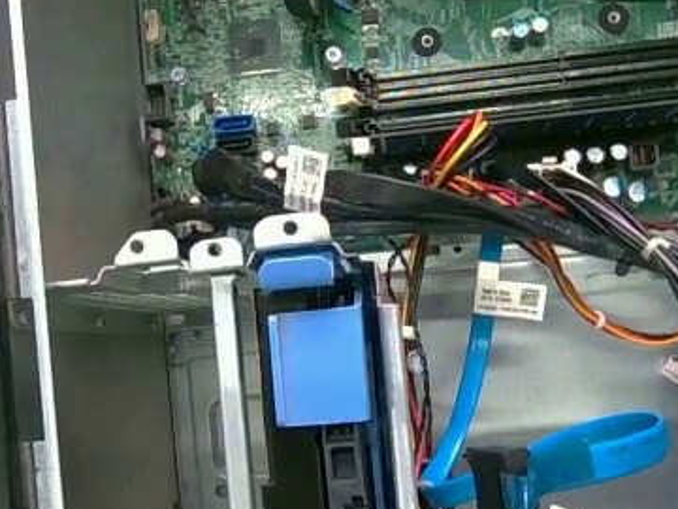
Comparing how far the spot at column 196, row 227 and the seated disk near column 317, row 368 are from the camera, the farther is the spot at column 196, row 227.
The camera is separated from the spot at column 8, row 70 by 17 cm.
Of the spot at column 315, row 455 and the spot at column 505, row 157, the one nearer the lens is the spot at column 315, row 455.
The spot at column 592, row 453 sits 19 cm from the camera.
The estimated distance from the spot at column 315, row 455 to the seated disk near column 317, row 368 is 2 cm.
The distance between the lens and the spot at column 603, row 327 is 29 cm.
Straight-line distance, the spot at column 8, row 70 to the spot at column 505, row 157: 19 cm.
